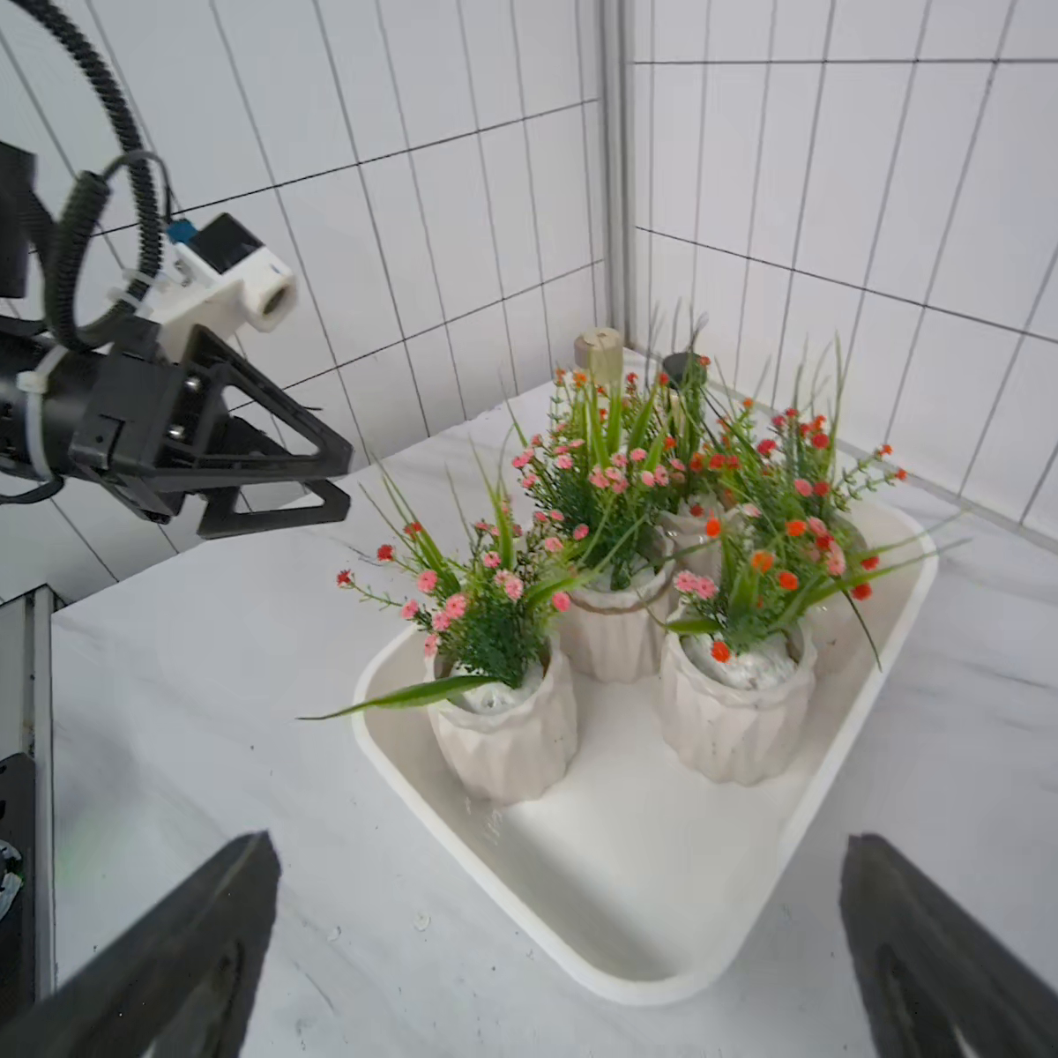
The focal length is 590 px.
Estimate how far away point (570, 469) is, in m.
0.369
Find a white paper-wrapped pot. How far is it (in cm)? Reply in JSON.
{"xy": [612, 633], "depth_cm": 39.3}
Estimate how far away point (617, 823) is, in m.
0.359
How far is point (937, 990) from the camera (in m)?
0.073
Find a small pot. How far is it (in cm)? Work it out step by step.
Pixel: (730, 729)
Endpoints: (661, 695), (807, 707)
Span in the image = sqrt((807 - 661)**2 + (707 - 695)**2) = 146 px
True span ~ 8.1 cm
Depth = focal length * true span / span in the image = 590 * 8.1 / 146 = 32.7 cm
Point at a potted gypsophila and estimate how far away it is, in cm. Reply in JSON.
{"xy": [495, 692], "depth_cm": 33.3}
